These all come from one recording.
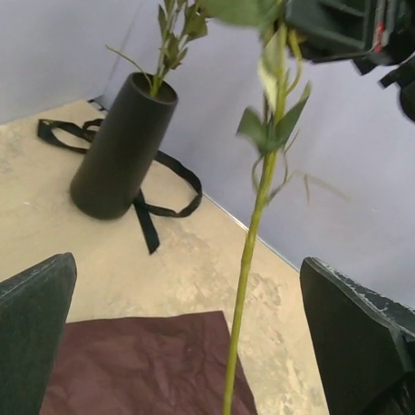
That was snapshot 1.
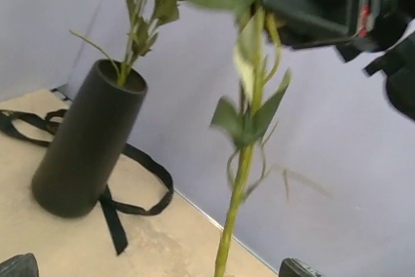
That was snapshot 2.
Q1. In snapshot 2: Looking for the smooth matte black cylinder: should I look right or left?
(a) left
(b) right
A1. (a)

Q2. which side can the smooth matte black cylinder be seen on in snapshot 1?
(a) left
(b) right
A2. (a)

